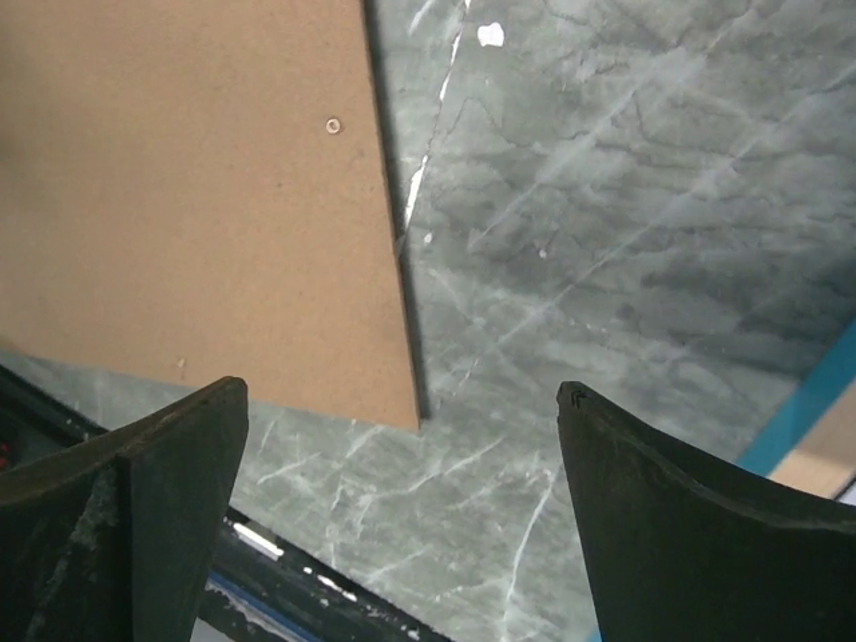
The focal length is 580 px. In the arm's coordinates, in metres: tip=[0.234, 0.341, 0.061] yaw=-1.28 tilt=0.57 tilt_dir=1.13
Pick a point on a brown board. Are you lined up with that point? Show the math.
Brown board: pixel (138, 213)
Where the gripper would land: (471, 309)
Gap right in the picture ~ -0.138 m
Gap up in the picture ~ 0.015 m
Picture right, in the arm's axes = (cos(yaw), sin(yaw)) = (cos(-1.28), sin(-1.28)) = (0.287, -0.958)
Picture up, in the arm's axes = (-sin(yaw), cos(yaw)) = (0.958, 0.287)
Move = gap right * picture right + gap up * picture up = -0.138 * (0.287, -0.958) + 0.015 * (0.958, 0.287) = (-0.025, 0.137) m
New position = tip + move = (0.234, 0.341) + (-0.025, 0.137) = (0.209, 0.478) m
Distance to move = sqrt((-0.025)**2 + 0.137**2) = 0.139 m
Lined up (within 0.02 m)? 0.139 >= 0.02, so no
